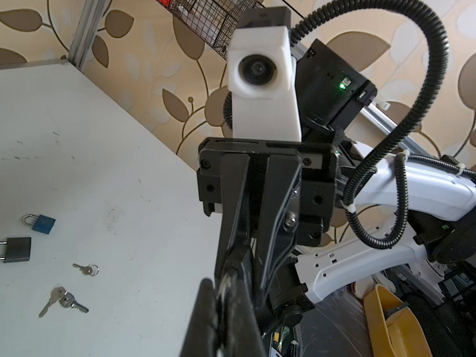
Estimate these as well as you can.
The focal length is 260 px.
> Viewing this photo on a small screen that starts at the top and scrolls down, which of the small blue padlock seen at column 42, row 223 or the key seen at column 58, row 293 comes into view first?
the small blue padlock
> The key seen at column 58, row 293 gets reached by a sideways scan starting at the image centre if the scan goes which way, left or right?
left
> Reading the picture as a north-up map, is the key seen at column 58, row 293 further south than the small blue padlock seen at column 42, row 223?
yes
